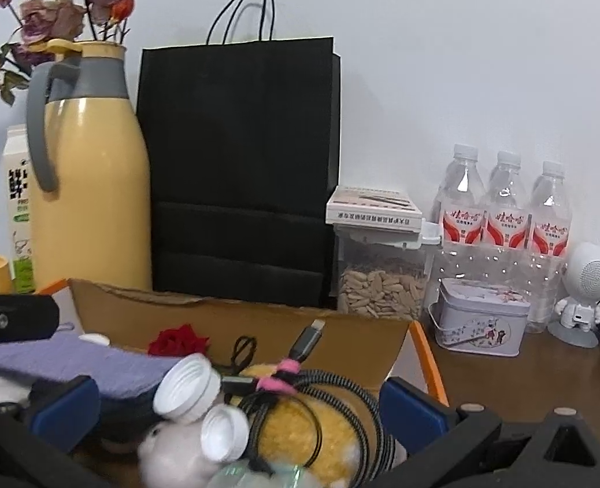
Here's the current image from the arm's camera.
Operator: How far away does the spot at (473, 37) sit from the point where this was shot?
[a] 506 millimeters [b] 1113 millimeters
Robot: [a]
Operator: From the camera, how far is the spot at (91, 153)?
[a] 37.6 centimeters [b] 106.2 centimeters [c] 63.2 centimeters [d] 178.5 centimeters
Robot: [a]
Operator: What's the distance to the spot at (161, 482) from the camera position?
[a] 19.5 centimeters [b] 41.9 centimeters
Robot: [a]
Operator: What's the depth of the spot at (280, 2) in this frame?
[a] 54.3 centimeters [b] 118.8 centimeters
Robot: [a]
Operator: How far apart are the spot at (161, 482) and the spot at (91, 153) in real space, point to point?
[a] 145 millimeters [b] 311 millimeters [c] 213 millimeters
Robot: [b]
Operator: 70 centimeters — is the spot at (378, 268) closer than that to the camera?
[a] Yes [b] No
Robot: [a]
